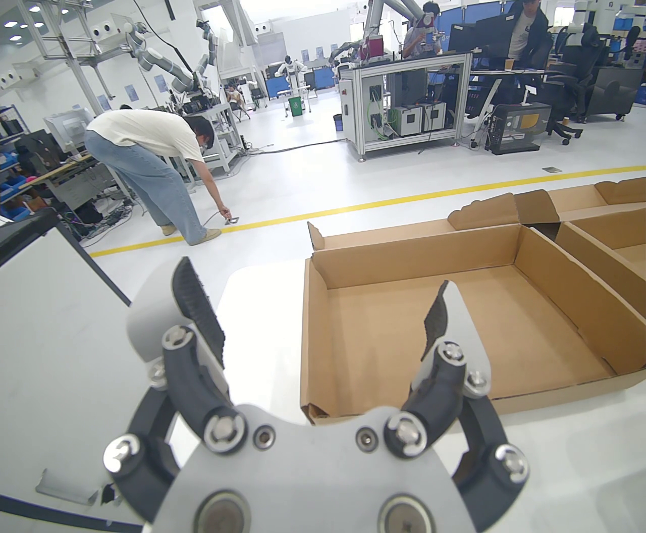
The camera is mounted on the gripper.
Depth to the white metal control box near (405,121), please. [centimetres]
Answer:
273
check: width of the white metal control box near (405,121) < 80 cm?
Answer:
yes
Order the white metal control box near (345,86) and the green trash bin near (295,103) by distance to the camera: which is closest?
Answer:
white metal control box
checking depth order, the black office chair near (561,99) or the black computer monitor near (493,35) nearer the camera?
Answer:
black computer monitor
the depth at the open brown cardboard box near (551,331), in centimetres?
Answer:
27
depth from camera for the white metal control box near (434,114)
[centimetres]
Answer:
271
